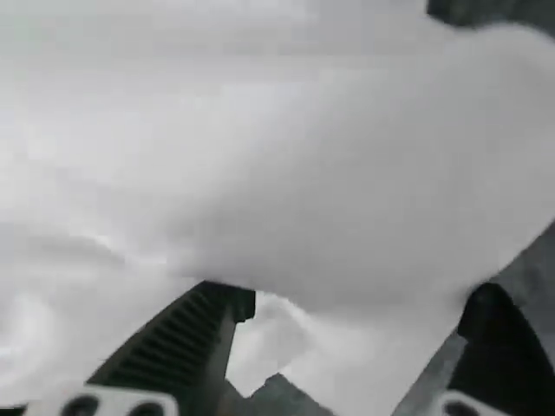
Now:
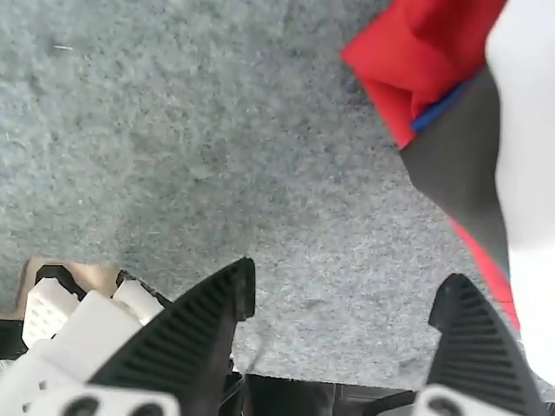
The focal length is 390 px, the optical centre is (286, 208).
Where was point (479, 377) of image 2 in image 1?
on the gripper
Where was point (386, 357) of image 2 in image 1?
out of view
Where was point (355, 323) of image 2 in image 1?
out of view
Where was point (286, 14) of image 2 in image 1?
out of view
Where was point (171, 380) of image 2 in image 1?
on the gripper
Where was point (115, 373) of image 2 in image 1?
on the gripper
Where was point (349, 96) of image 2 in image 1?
out of view
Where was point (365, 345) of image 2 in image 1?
out of view
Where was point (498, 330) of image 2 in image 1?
on the gripper
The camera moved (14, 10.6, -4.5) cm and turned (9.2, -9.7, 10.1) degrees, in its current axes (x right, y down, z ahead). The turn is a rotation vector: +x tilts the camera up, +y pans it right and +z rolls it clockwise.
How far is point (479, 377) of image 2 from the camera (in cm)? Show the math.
In image 1: it moves with the camera, so can't triangulate
Estimated depth ≈ 8.2 cm
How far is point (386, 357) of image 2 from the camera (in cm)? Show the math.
In image 1: out of view, so can't triangulate
Estimated depth ≈ 25.0 cm
